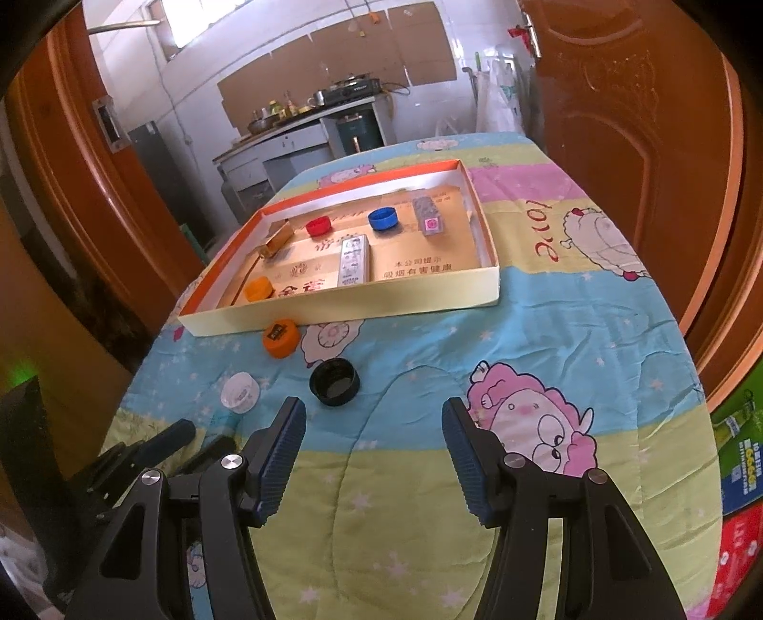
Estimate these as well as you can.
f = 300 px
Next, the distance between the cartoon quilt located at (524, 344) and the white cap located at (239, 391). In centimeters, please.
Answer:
Roughly 19.5 cm.
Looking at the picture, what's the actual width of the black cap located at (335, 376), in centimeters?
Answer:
Probably around 3.1 cm.
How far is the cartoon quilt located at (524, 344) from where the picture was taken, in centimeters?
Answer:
That's 16.4 cm.
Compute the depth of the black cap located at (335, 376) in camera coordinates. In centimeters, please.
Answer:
18.5 cm.
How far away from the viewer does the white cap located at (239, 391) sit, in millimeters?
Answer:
The white cap located at (239, 391) sits about 193 mm away.
